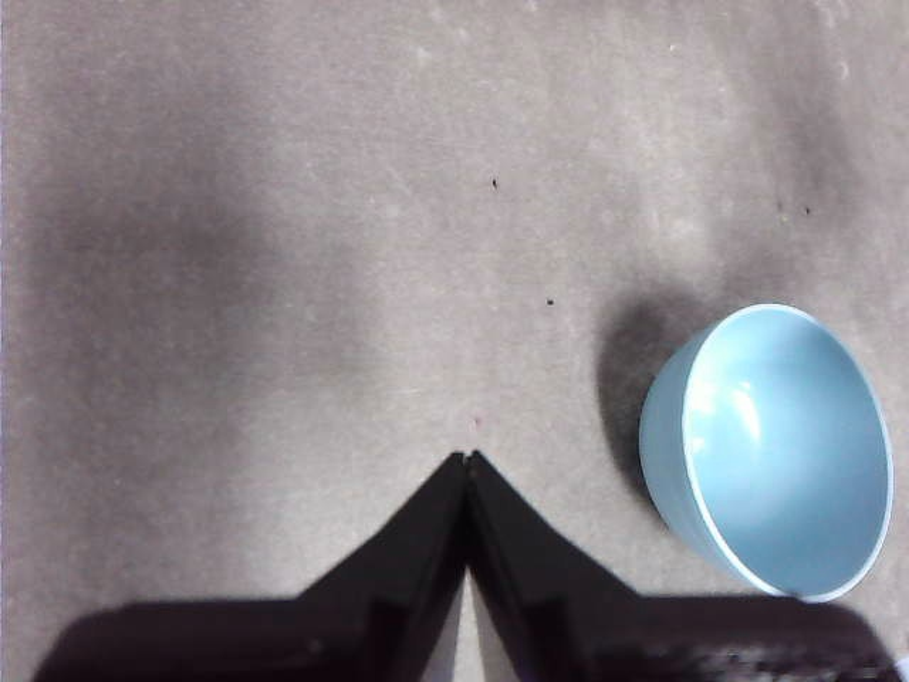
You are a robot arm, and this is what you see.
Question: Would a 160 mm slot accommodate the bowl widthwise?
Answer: yes

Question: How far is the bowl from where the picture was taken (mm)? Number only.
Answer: 317

